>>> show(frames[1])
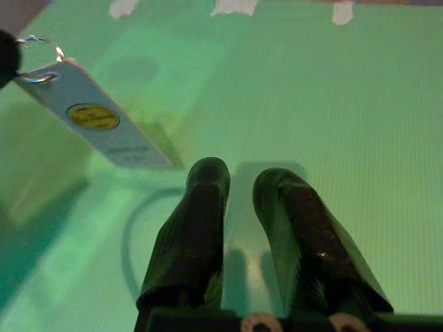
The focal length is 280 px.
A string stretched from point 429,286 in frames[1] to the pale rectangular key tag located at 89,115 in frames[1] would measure 19.1 cm.
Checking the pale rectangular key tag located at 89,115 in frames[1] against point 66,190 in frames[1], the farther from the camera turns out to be point 66,190 in frames[1].
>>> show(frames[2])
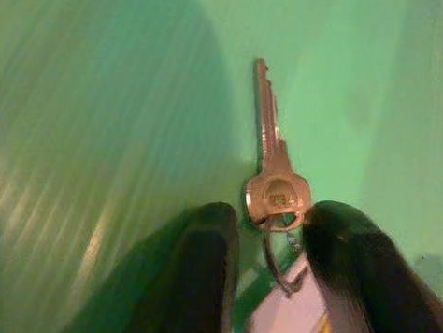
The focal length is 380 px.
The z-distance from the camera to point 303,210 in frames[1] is 7.0 cm.
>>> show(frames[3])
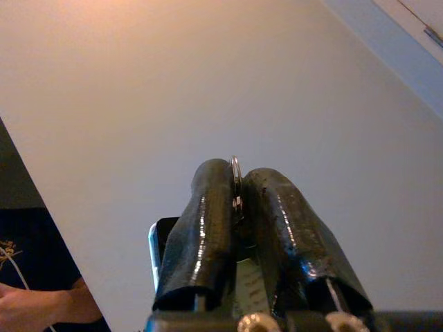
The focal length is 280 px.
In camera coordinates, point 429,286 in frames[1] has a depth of 13.9 cm.
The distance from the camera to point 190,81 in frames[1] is 25.0 cm.
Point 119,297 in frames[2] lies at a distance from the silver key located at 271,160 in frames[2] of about 6.3 cm.
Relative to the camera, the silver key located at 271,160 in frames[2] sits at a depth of 12.3 cm.
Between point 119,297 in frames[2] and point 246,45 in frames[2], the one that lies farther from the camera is point 246,45 in frames[2].
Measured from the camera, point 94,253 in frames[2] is 8.3 cm away.
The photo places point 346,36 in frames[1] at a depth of 25.0 cm.
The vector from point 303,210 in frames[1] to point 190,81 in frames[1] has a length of 20.5 cm.
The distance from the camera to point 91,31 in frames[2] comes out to 9.1 cm.
